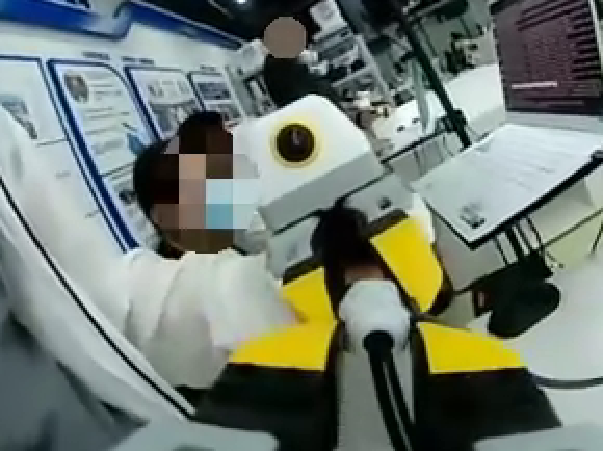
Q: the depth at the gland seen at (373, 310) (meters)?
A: 0.119 m
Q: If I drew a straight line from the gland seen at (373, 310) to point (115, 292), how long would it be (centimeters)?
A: 30.1 cm
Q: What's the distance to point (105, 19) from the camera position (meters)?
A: 2.358 m
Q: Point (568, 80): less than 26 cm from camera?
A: No
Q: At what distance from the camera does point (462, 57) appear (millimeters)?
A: 3862 mm
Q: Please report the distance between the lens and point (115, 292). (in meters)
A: 0.356 m
